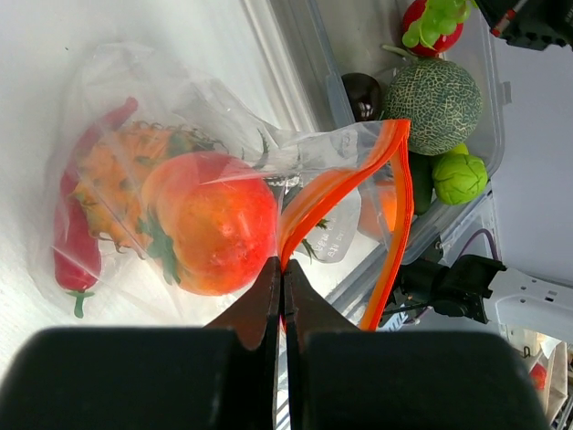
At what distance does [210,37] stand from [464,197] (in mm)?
372

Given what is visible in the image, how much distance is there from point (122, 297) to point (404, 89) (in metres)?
0.39

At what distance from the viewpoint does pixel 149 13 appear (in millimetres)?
312

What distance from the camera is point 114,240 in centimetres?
29.9

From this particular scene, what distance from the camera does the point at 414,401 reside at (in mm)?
30

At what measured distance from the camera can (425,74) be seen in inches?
16.35

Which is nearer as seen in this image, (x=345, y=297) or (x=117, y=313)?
(x=117, y=313)

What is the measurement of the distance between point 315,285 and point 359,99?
24.3cm

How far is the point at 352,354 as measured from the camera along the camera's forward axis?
0.03 meters

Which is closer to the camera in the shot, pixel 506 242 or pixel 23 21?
pixel 23 21

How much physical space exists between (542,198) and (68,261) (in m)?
0.78

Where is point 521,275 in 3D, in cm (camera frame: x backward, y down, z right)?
(-45.5, 7.8, 30.6)

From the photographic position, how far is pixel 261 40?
38.0 centimetres

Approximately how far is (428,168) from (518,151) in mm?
302

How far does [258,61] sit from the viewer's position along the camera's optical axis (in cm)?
38.1

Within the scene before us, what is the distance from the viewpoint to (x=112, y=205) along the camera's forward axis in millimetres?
288

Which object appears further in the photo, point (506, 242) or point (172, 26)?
point (506, 242)

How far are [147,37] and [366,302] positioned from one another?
1.456 feet

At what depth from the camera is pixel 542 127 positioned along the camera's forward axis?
601mm

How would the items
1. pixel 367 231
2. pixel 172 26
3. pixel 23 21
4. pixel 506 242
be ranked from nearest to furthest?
pixel 23 21 < pixel 172 26 < pixel 367 231 < pixel 506 242

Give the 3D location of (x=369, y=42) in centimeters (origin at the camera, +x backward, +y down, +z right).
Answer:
(-47.5, -23.1, 11.0)

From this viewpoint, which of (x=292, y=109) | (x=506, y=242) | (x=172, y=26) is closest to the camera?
(x=172, y=26)

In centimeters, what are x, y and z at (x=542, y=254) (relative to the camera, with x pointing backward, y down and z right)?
(-74.1, 8.3, 54.3)
